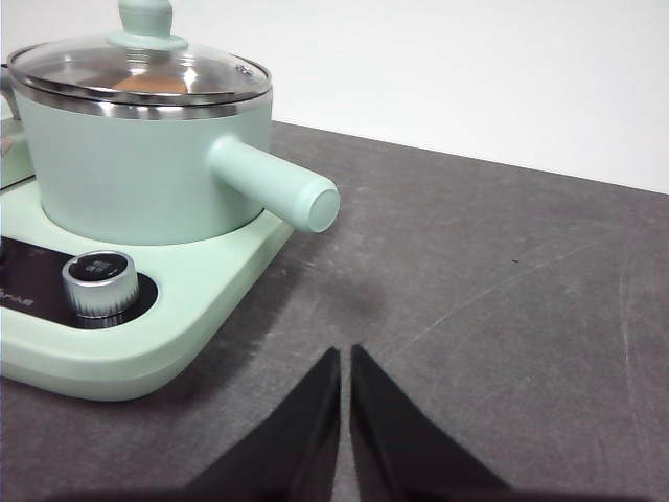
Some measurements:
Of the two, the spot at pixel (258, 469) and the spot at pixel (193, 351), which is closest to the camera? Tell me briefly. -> The spot at pixel (258, 469) is closer to the camera.
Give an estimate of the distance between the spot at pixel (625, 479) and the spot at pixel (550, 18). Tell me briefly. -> The distance is about 55.7cm.
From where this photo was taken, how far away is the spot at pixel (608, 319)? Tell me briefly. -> Close to 38.5cm.
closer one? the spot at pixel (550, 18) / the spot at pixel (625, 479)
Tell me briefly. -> That would be the spot at pixel (625, 479).
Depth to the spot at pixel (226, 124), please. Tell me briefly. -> Looks like 27.9cm.
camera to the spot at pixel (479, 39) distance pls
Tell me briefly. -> Its depth is about 63.6cm.
